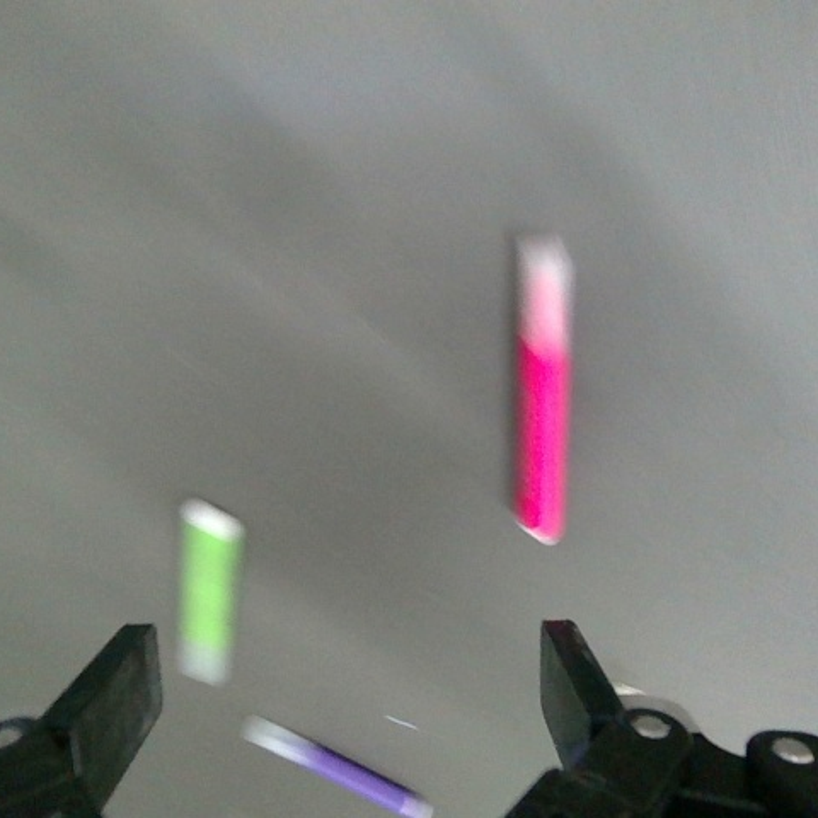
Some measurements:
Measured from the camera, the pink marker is 9 inches away.
